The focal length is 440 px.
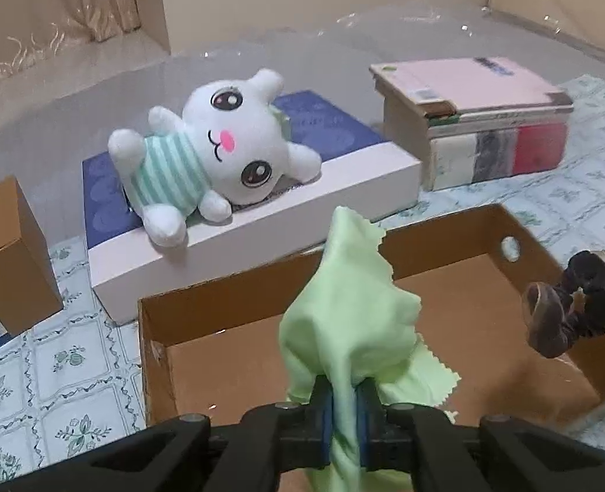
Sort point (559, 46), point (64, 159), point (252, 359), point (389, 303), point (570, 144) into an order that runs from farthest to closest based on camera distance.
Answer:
point (559, 46)
point (64, 159)
point (570, 144)
point (252, 359)
point (389, 303)

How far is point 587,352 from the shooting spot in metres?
0.294

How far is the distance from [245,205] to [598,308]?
0.319 meters

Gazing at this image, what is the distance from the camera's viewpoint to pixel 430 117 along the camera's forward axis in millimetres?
461

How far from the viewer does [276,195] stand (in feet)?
1.411

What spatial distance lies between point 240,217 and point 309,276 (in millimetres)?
91

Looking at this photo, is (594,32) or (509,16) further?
(509,16)

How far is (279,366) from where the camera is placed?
1.135 ft

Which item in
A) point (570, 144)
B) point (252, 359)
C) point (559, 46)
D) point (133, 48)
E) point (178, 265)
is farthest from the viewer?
point (133, 48)

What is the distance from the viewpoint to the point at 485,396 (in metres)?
0.306

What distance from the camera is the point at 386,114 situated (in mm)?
577

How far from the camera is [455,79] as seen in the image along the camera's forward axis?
1.740 ft

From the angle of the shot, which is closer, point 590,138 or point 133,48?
point 590,138

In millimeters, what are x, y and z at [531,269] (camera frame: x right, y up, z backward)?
(207, -19, -356)

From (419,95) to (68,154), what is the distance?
58.8 centimetres

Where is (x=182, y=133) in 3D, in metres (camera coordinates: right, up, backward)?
(-0.109, 0.102, -0.374)

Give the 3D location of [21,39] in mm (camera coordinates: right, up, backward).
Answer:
(-1185, 873, -1379)

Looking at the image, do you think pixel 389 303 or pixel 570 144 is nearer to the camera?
pixel 389 303

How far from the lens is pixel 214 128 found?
372 millimetres

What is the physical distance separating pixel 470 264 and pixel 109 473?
0.403 metres

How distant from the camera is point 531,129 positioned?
49.9 centimetres

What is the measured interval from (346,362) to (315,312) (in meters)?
0.021

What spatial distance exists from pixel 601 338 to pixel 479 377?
0.348ft
